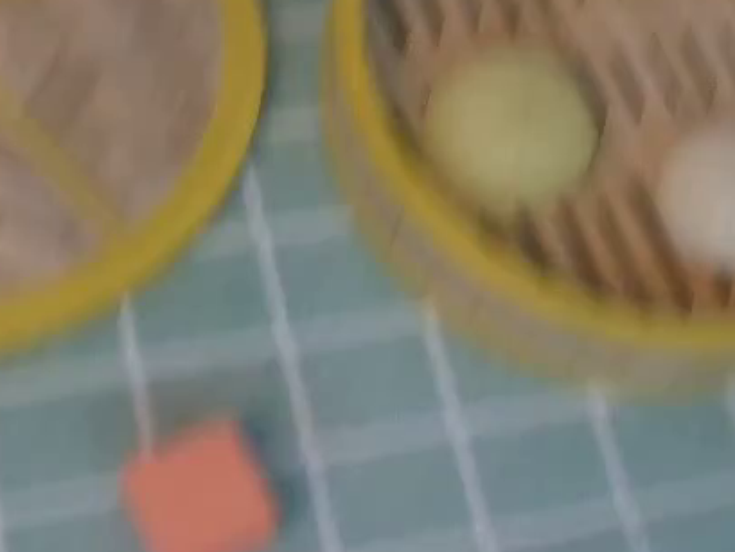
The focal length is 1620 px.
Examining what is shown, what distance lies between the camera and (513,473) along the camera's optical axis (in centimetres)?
53.9

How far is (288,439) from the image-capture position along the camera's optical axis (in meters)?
0.529

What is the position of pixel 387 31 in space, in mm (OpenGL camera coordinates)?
(7, 84, -551)

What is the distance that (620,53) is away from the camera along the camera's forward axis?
1.861 feet

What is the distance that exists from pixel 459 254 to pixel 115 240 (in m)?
0.110

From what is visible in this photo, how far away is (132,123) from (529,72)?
5.20 inches

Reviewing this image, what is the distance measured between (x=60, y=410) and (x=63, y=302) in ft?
0.115

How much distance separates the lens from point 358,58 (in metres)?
0.501

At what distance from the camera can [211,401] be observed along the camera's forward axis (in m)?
0.528

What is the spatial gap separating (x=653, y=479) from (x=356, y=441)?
0.334ft

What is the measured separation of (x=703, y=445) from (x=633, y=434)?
2.5 cm

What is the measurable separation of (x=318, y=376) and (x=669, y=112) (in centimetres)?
15.3

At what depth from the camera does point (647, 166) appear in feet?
1.814

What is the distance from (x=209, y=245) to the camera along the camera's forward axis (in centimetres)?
54.5

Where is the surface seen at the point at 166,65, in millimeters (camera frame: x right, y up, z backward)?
(-66, 70, -539)

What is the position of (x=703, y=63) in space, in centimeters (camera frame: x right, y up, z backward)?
(12.0, 7.6, -56.9)

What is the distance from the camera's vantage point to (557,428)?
54.7 centimetres

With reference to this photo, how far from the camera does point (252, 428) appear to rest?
52.8 centimetres
